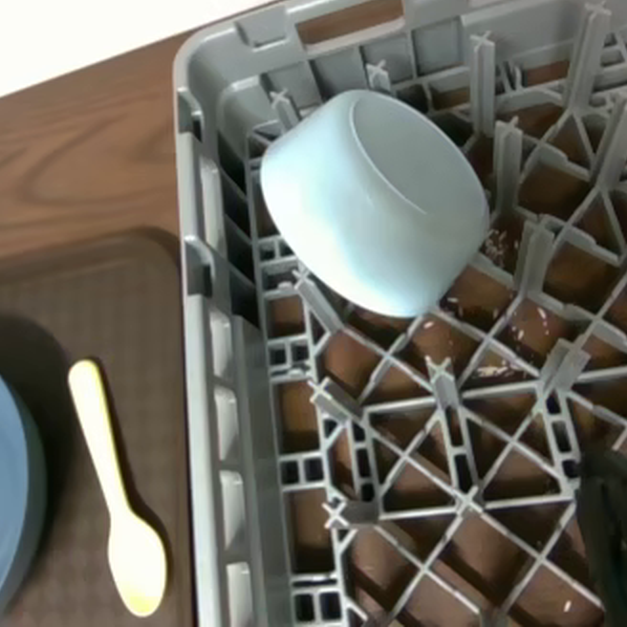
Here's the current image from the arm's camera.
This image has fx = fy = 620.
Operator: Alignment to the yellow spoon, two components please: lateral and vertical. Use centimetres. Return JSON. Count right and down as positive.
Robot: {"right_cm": -7.4, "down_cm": 21.7}
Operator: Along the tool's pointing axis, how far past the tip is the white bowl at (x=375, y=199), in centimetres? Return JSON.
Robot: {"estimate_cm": 20.0}
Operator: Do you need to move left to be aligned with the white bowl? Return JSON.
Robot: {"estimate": false}
